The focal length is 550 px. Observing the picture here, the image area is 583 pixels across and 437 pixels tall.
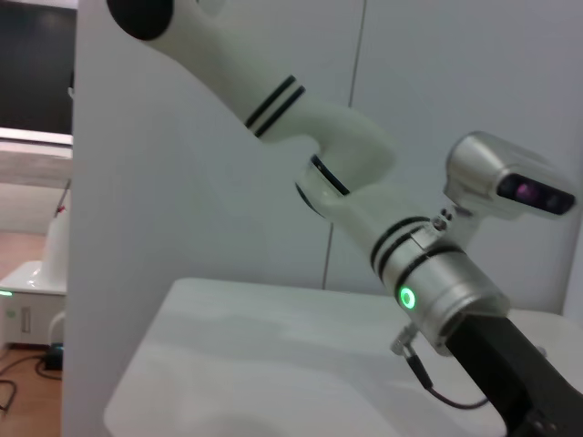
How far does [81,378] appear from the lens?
2.893ft

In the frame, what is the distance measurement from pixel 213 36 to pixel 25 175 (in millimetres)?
5051

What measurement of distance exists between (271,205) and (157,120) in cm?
20.6

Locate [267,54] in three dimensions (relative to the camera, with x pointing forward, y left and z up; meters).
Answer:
(0.793, 0.043, 0.239)

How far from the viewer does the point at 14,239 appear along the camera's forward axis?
3.77m

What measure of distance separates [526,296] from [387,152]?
0.54 meters

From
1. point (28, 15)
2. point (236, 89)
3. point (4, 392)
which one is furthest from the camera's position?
point (28, 15)

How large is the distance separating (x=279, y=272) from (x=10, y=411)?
1.34 meters

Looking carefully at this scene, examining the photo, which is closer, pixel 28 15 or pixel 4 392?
pixel 4 392

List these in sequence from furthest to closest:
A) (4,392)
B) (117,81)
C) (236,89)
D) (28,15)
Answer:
1. (28,15)
2. (4,392)
3. (117,81)
4. (236,89)

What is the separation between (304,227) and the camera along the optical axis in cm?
84.9

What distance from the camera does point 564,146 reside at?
2.813ft

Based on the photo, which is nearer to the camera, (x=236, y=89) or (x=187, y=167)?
(x=236, y=89)

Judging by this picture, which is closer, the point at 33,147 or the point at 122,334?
the point at 122,334

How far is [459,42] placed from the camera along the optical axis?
81.2 cm

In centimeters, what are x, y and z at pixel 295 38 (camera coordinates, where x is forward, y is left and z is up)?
(79.2, 0.3, 26.1)

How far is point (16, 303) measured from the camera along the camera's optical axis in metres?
2.12

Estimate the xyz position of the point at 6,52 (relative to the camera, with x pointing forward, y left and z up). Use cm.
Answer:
(477.4, 249.3, 144.8)

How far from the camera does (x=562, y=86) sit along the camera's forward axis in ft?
2.75

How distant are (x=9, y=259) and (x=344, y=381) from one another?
3.28 m

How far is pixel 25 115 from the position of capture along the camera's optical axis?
4908 mm

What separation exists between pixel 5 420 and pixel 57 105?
12.448 feet

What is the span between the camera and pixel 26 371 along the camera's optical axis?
199.4 cm
